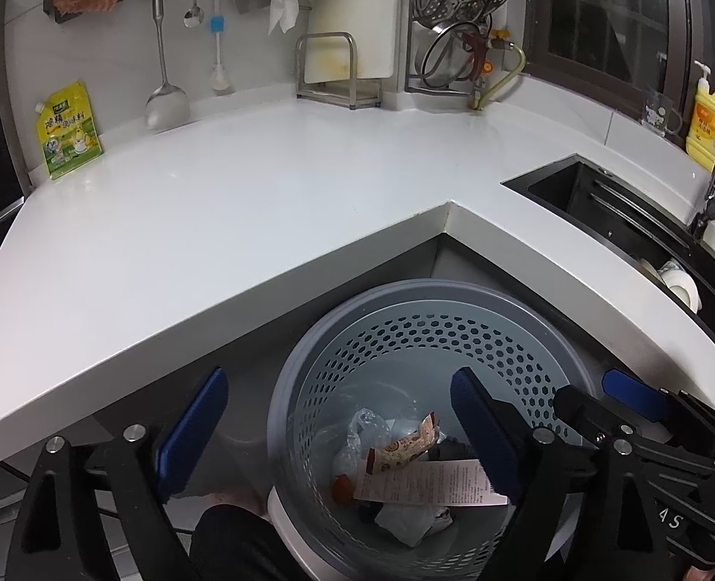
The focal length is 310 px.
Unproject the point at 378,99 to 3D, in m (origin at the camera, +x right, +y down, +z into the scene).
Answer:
(0.051, -0.407, 0.579)

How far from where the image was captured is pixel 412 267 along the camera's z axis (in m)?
0.331

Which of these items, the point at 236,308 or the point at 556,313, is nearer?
the point at 236,308

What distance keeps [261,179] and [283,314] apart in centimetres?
15.6

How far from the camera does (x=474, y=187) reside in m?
0.305

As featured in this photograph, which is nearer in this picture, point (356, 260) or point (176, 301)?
point (176, 301)

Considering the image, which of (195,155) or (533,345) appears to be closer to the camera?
(533,345)

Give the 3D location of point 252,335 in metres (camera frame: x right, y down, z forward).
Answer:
(-0.079, 0.034, 0.225)

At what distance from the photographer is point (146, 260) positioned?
194 millimetres

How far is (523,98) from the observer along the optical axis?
61.5 cm

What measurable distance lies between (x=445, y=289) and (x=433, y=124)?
14.99 inches

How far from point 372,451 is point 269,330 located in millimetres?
215

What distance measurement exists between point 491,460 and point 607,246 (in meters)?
0.293

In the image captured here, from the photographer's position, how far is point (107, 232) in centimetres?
22.2

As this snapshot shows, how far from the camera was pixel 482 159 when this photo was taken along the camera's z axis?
1.251ft

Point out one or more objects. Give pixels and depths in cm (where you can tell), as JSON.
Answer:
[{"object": "white L-shaped counter", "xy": [237, 208], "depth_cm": 24.8}, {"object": "grey perforated trash bin", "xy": [411, 300], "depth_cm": 29.3}, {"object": "yellow detergent bottle", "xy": [712, 127]}, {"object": "wrapper", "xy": [403, 451], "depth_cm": 34.1}, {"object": "yellow-green pouch", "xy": [67, 129]}]

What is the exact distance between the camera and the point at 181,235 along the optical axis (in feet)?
0.715

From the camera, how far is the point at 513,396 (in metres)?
0.304
